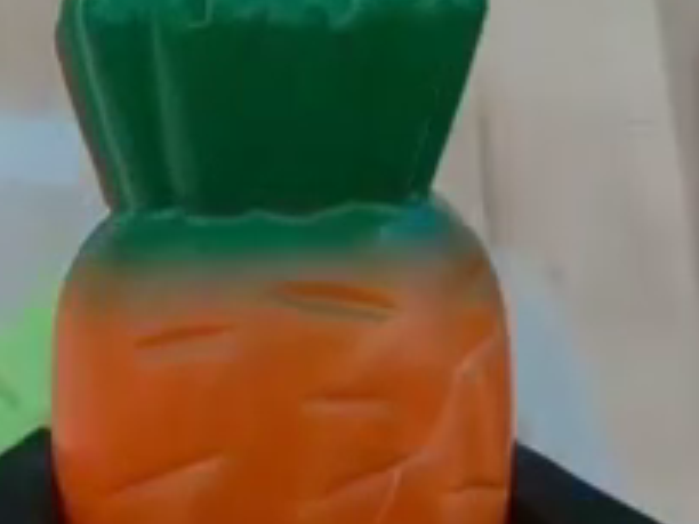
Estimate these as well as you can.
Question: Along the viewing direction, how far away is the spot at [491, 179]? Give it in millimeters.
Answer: around 252 millimeters

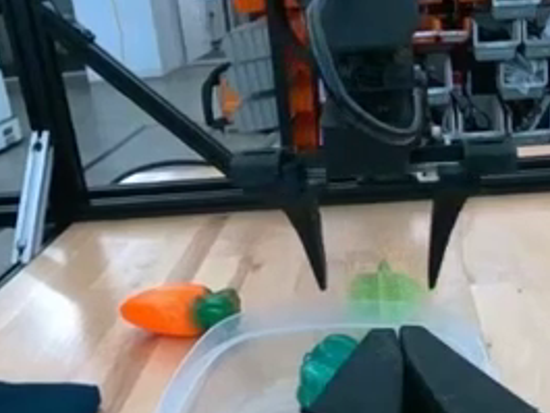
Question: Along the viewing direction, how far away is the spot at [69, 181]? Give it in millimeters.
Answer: around 805 millimeters

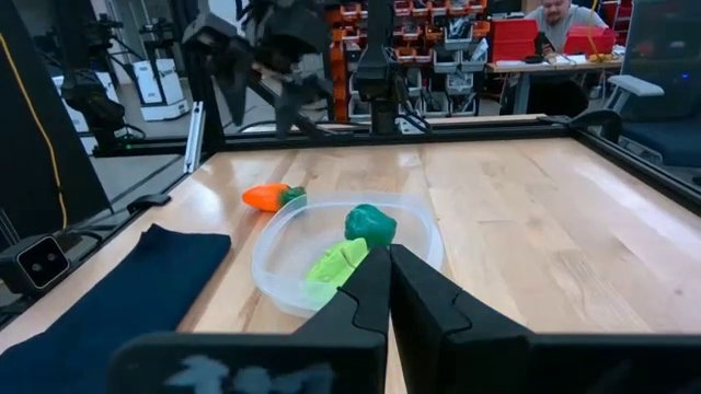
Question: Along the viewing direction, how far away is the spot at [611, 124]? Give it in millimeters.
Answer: around 709 millimeters

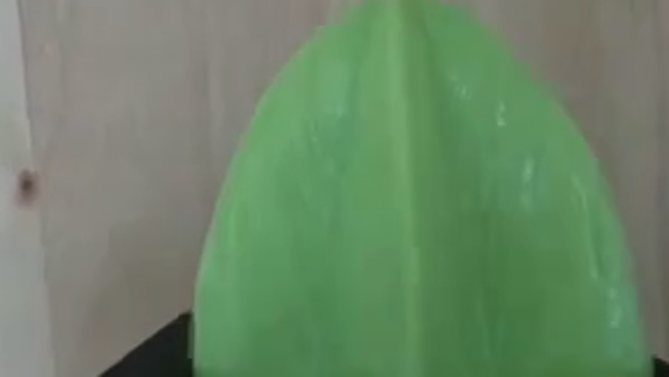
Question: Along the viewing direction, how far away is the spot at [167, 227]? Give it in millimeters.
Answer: around 114 millimeters

